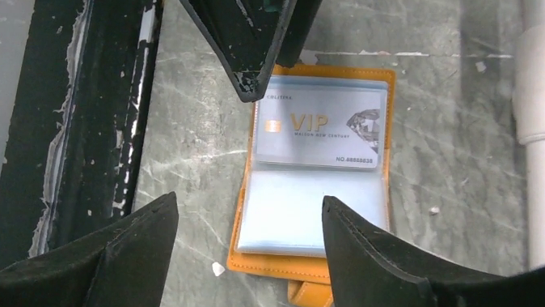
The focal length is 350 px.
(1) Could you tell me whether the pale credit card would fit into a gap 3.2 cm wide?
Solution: No.
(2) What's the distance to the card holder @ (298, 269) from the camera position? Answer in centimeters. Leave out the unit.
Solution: 22.1
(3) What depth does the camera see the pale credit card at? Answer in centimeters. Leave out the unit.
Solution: 25.2
